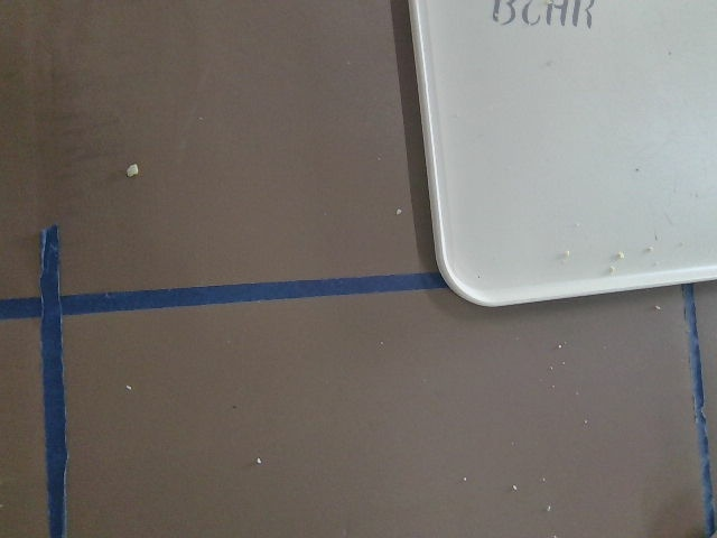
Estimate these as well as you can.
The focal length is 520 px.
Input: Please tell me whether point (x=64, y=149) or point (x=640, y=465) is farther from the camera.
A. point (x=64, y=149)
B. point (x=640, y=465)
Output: B. point (x=640, y=465)
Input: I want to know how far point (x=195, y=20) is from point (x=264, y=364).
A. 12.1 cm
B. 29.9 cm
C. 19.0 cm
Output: C. 19.0 cm
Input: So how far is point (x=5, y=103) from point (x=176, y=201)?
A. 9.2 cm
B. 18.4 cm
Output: A. 9.2 cm
